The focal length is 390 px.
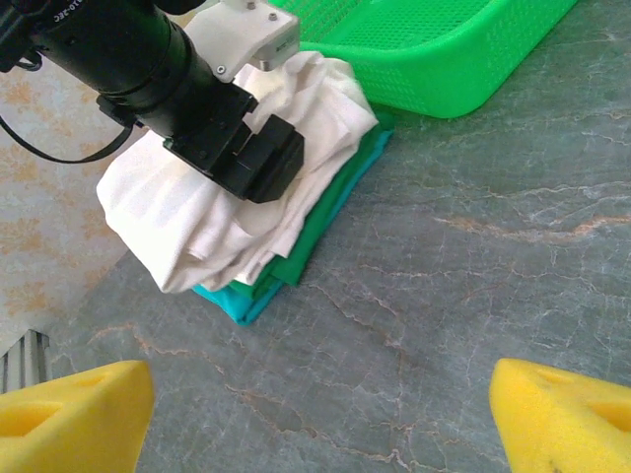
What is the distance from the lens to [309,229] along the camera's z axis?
33.5 centimetres

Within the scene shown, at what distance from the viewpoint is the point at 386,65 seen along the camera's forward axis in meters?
0.293

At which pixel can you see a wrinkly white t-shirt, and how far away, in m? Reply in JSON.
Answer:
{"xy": [188, 218], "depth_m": 0.273}

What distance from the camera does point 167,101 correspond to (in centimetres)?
21.7

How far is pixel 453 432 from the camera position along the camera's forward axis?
213mm

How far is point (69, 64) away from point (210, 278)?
176 mm

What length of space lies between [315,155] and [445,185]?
0.109 meters

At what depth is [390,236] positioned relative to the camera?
12.31 inches

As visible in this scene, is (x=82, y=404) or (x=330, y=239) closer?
(x=82, y=404)

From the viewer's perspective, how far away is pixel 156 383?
35.3 cm

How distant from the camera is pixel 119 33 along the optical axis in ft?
0.564

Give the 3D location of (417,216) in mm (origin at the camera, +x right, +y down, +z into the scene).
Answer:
(79, -14, 310)

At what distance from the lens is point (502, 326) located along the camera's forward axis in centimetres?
23.1

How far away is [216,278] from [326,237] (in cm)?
10.2

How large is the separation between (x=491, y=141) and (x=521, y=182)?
5.3 cm

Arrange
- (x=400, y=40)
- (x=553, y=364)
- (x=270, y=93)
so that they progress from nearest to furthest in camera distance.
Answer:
(x=553, y=364) → (x=270, y=93) → (x=400, y=40)

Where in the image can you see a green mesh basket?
[434,69]

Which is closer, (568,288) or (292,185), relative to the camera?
(568,288)

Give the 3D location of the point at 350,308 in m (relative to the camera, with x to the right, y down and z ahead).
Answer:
(0.023, 0.057, 0.293)
